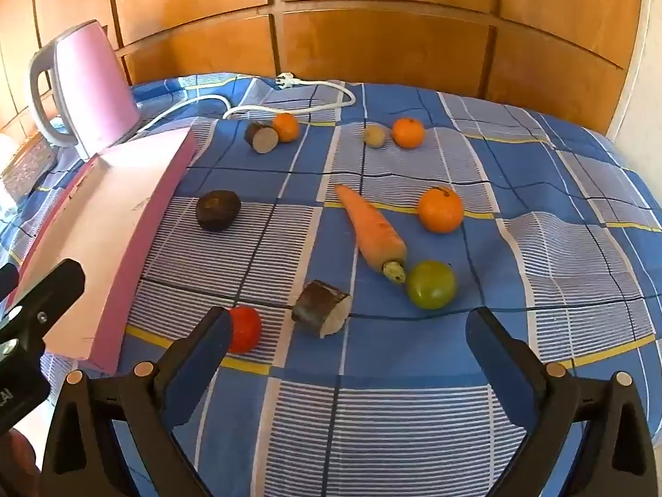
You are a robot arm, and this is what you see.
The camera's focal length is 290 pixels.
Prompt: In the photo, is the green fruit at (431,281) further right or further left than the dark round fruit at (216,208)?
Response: right

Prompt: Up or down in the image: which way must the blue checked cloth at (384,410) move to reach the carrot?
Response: up

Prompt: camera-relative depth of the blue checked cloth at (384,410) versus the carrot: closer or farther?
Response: closer

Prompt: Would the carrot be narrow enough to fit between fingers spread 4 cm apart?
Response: Yes.

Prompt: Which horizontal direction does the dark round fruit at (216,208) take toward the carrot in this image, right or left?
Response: right

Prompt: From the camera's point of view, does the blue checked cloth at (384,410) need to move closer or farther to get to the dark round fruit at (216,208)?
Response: farther

